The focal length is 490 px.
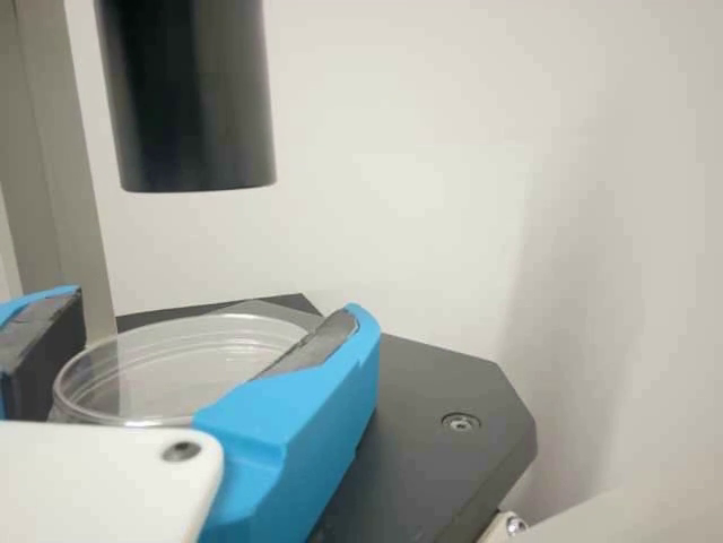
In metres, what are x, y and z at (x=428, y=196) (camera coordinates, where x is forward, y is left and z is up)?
(0.588, -0.079, 0.089)

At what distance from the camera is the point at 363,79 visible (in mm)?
542

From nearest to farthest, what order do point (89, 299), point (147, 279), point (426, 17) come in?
1. point (89, 299)
2. point (426, 17)
3. point (147, 279)

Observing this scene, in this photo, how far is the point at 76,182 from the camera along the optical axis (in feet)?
0.801

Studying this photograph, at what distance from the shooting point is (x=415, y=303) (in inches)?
25.27

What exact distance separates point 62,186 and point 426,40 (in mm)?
415

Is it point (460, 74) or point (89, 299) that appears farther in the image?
point (460, 74)

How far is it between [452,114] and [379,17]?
0.128 metres

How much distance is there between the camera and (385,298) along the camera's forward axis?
0.640m

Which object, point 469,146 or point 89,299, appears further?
point 469,146

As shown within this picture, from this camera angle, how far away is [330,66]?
21.20 inches

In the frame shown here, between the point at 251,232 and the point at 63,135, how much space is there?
0.390 m

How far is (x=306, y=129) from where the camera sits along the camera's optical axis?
569 millimetres

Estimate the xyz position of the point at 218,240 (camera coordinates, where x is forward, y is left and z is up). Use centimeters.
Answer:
(63.5, 18.5, 3.9)

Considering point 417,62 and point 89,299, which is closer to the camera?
point 89,299

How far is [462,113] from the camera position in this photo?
1.821ft

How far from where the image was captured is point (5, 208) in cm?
22.8

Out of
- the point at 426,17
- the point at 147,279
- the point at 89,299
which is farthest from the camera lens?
the point at 147,279

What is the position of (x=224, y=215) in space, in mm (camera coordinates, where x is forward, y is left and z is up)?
(622, 174, 69)

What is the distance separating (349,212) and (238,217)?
5.55 inches

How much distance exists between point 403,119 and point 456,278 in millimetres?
207

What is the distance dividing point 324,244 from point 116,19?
19.47 inches

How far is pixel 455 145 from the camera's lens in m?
0.567
